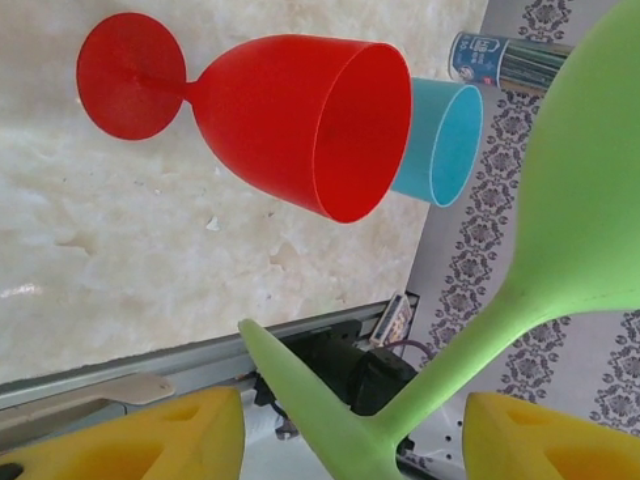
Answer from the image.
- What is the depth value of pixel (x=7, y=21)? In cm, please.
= 25.0
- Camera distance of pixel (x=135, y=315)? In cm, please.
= 37.3
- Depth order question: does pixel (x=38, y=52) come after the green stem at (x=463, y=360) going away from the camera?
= yes
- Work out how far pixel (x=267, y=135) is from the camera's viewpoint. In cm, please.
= 21.4
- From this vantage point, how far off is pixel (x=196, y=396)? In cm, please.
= 8.8
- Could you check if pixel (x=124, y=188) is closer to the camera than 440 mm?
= yes
